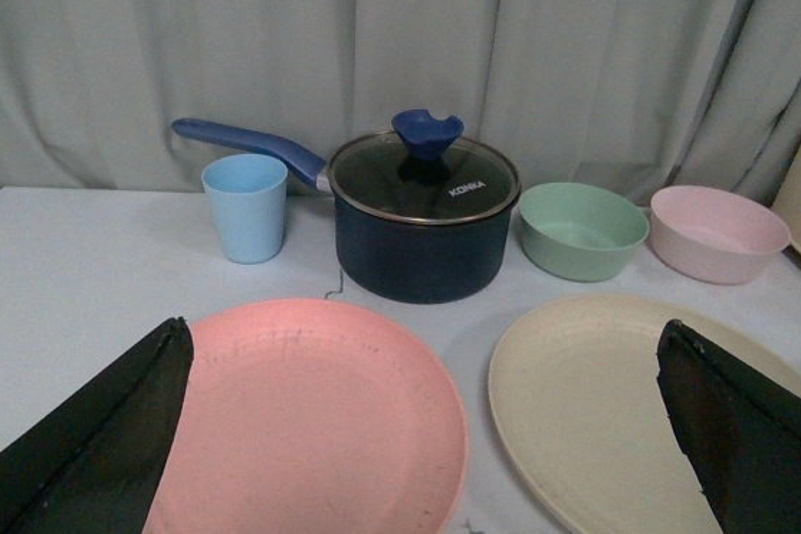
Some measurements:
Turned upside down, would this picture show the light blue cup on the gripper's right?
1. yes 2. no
1. yes
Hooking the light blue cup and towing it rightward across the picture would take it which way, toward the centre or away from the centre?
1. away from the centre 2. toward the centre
2. toward the centre
